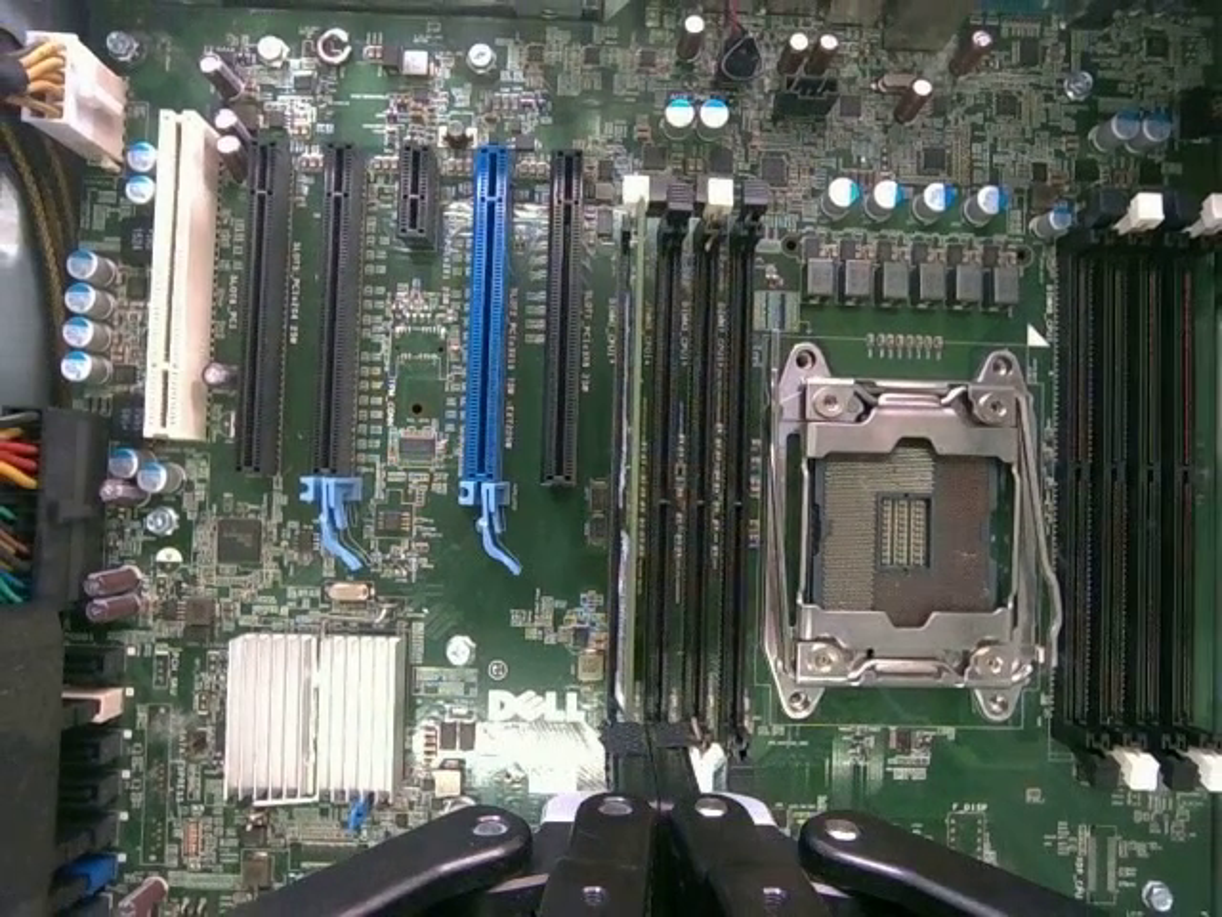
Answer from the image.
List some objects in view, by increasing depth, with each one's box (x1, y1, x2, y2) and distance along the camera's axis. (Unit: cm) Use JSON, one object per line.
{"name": "silver heatsink", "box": [223, 634, 407, 804], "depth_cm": 19.7}
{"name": "white cable connector", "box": [21, 31, 128, 172], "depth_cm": 19.7}
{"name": "white cable connector", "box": [1115, 193, 1165, 235], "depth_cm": 19.8}
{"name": "white cable connector", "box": [1186, 193, 1222, 239], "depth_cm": 20.2}
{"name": "green motherboard", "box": [90, 0, 1222, 915], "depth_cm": 21.5}

